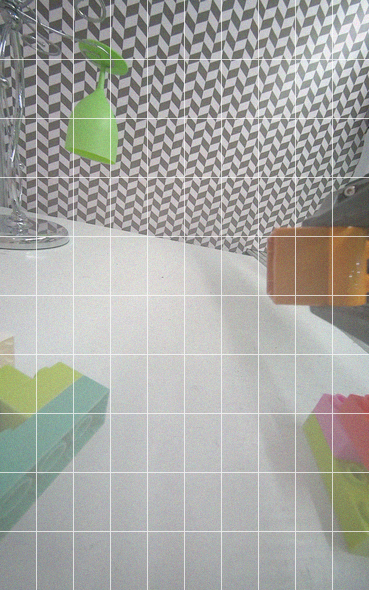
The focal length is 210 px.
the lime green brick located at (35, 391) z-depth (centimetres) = 11.4
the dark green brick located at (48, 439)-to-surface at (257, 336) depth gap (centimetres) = 18.3
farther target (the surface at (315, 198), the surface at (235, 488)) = surface at (315, 198)
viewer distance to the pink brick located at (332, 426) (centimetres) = 14.1
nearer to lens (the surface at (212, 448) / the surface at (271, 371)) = surface at (212, 448)
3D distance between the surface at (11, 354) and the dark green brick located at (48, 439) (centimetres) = 7.1
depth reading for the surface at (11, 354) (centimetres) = 13.8
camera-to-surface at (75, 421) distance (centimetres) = 10.5
